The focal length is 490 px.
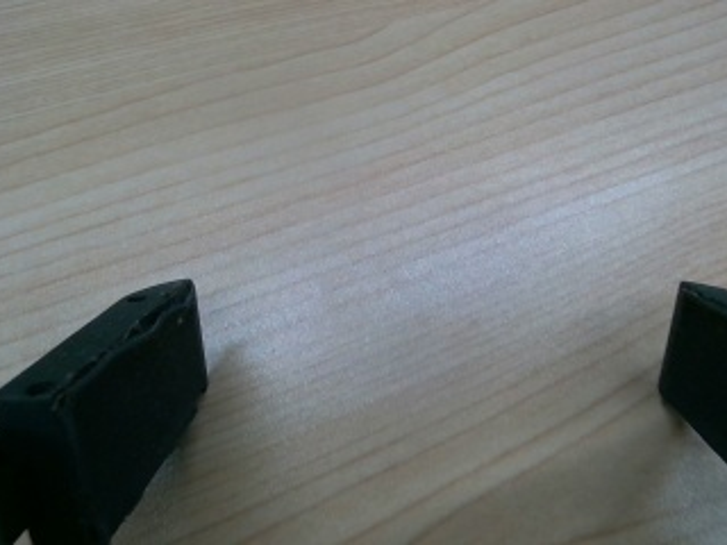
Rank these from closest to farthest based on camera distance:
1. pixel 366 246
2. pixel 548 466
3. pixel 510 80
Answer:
pixel 548 466 < pixel 366 246 < pixel 510 80

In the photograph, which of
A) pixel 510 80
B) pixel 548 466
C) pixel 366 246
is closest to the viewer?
pixel 548 466

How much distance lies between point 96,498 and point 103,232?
7.1 centimetres

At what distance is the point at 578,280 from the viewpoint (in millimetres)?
106

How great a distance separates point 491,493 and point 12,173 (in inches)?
5.23

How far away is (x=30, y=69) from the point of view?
0.463 ft

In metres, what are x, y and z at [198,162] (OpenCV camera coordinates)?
(-0.041, -0.027, 0.124)

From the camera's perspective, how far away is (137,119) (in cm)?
13.1

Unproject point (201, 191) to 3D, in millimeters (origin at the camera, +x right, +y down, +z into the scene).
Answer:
(-39, -19, 120)

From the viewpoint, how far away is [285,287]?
108 mm

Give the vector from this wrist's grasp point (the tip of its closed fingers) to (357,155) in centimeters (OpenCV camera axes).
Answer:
(-1.5, -3.7, 1.0)

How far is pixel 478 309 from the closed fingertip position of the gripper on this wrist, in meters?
0.014

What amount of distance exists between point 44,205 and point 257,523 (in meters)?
0.090

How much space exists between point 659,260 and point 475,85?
6.5 cm

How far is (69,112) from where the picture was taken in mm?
133

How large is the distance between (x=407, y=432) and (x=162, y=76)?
11.5 centimetres

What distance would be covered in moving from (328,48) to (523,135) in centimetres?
6.1

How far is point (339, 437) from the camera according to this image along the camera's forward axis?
94mm

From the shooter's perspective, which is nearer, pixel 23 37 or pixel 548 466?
pixel 548 466

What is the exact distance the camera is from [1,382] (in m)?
0.101

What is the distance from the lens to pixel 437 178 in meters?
0.120

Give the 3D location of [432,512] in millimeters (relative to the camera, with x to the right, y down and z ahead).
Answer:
(12, 43, 87)

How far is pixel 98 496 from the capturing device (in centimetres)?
6.2

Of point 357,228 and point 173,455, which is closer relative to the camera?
point 173,455

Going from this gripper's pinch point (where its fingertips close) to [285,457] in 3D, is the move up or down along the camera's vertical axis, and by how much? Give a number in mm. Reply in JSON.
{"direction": "down", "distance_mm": 27}

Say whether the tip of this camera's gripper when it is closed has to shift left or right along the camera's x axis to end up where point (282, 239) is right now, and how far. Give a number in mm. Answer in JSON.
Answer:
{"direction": "left", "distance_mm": 32}

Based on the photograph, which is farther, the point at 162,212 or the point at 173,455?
the point at 162,212
